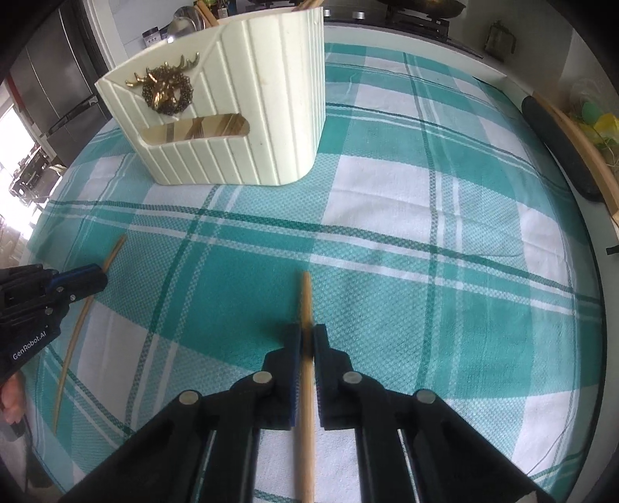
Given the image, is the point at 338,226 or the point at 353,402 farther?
the point at 338,226

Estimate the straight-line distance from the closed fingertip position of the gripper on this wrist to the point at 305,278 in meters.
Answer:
0.03

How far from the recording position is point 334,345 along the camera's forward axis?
0.13 m

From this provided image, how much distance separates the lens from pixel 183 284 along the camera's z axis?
0.15m

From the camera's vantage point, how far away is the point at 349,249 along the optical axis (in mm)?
149

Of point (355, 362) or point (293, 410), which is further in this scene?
point (355, 362)

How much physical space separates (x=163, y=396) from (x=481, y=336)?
0.21m

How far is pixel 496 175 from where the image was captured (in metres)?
0.17

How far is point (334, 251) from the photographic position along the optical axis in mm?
149

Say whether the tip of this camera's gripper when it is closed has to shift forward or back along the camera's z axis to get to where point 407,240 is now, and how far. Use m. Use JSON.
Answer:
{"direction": "forward", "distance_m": 0.020}

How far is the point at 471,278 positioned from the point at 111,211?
1.084 ft

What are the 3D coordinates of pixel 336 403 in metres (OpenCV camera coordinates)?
(0.011, 0.047, 0.072)

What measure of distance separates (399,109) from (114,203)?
1.110 ft

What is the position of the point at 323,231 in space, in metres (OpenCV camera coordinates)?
(0.012, -0.024, 0.155)

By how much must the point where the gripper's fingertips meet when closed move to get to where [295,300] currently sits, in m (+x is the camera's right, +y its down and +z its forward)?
(-0.007, -0.018, 0.009)

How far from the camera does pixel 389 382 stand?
11.5cm

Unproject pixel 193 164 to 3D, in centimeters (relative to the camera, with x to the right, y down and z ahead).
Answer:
(-8.7, -8.0, 15.8)

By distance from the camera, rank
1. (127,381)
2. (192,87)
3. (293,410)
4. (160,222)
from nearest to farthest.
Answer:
1. (293,410)
2. (192,87)
3. (127,381)
4. (160,222)

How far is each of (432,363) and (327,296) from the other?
0.249 feet

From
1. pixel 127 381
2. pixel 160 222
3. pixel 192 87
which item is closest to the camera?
pixel 192 87

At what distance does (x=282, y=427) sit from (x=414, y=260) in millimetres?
124

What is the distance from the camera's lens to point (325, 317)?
13.3cm

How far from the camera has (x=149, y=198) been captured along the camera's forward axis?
184 millimetres

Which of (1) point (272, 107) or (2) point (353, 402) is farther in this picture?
(1) point (272, 107)

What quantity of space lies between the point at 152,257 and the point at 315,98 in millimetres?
173

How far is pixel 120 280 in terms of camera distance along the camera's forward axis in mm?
151

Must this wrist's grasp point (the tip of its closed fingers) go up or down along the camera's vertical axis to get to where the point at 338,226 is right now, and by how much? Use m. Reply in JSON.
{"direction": "up", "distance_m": 0.064}
